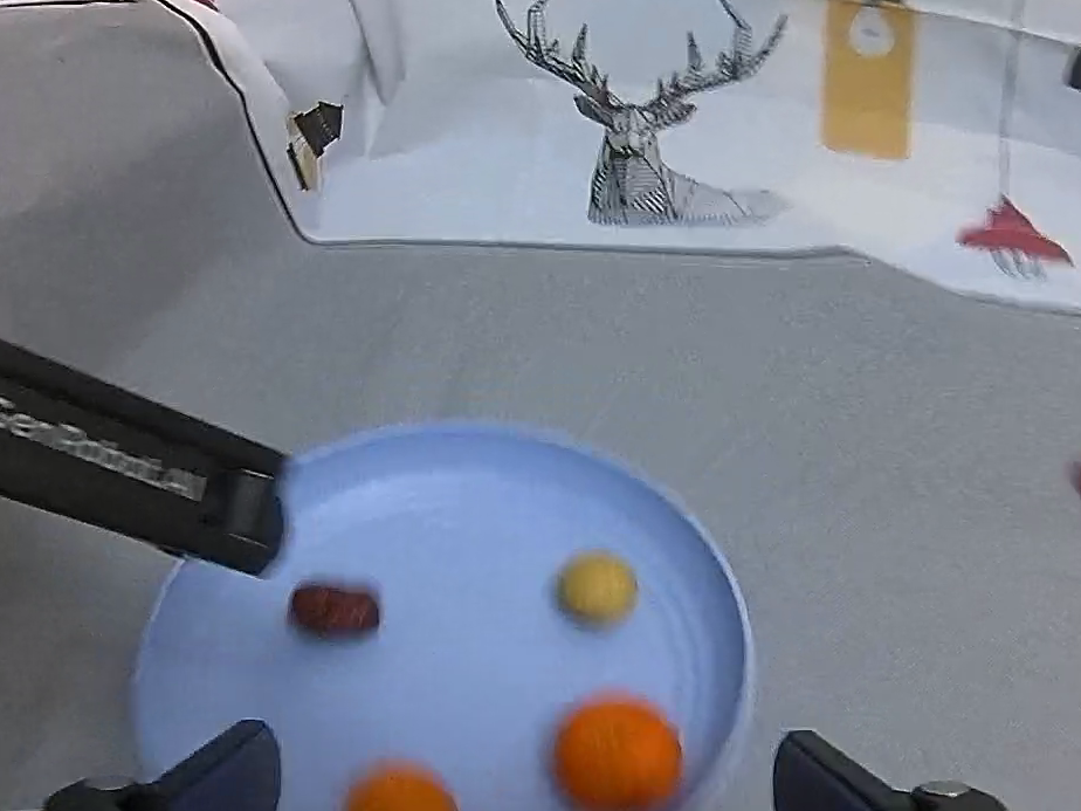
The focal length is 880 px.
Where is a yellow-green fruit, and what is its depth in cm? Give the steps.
Position in the image: (596, 588)
Edge pixels: (565, 564), (629, 613)
Span in pixels = √((629 - 565)² + (613 - 564)²) = 81 px
True span ≈ 2.8 cm
Distance from the camera = focal length × true span / span in pixels = 880 × 2.8 / 81 = 30.4 cm
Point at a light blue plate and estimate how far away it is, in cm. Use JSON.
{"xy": [687, 568], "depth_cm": 30.0}
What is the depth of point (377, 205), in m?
0.52
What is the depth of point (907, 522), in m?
0.33
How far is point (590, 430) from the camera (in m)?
0.38
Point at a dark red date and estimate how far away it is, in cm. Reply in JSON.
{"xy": [335, 610], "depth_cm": 29.3}
